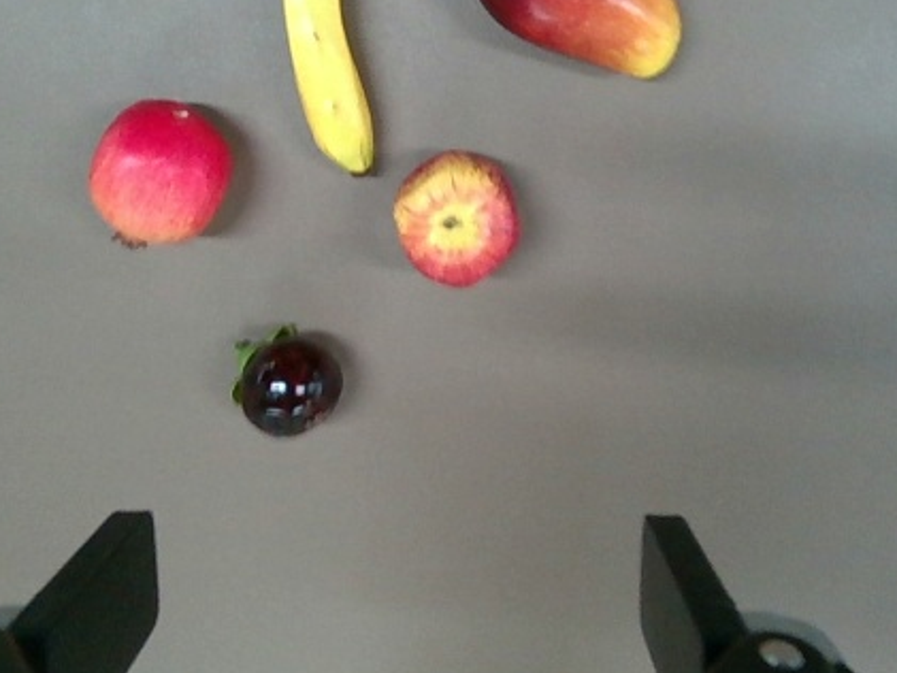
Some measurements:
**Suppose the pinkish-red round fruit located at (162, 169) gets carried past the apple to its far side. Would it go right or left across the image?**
Right.

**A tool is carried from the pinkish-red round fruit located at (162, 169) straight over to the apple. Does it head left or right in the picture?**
Right.

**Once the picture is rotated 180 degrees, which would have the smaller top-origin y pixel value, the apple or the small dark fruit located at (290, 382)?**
The small dark fruit.

